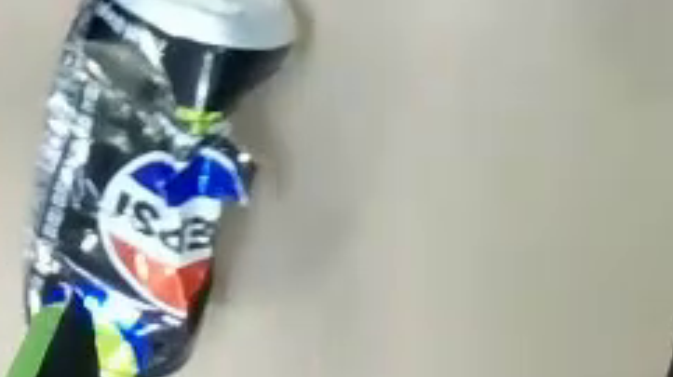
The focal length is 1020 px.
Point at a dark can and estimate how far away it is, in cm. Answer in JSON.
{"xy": [174, 32], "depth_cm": 23.2}
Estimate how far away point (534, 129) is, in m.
0.257
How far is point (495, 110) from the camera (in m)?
0.259
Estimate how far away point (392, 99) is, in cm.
26.8
